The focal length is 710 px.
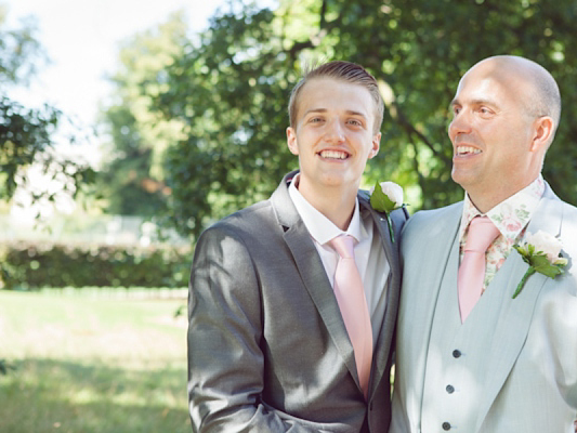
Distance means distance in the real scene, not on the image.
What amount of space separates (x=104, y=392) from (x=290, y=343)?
5.03 meters

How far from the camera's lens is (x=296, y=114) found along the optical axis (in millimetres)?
3168

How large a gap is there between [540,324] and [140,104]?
35.9 meters

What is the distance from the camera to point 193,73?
6.12 m

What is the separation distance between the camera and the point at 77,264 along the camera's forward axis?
19.7 meters

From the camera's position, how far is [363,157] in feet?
10.0

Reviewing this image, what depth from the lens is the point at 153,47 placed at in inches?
1669

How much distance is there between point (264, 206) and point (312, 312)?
53 cm

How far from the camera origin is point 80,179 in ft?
15.0

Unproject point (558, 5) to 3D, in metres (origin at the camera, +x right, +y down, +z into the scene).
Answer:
(2.61, -2.04, 6.77)

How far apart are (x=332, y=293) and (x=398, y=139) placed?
170 inches

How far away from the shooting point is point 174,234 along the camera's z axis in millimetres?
6394

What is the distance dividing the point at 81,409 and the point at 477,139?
491 centimetres

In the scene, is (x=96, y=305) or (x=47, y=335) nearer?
(x=47, y=335)

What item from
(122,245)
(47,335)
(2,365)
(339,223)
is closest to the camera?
(339,223)

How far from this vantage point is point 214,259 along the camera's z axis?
2725 mm

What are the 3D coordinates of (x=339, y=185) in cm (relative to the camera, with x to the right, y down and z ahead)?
(21, -13, 296)

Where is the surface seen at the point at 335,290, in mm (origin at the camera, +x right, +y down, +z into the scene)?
(189, 300, 2854)

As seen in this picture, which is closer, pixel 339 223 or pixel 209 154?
pixel 339 223

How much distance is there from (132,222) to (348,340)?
33.6m

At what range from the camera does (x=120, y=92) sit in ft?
141

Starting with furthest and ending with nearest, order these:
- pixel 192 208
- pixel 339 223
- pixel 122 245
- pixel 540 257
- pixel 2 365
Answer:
pixel 122 245 → pixel 192 208 → pixel 2 365 → pixel 339 223 → pixel 540 257

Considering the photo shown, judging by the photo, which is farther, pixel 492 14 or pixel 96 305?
pixel 96 305
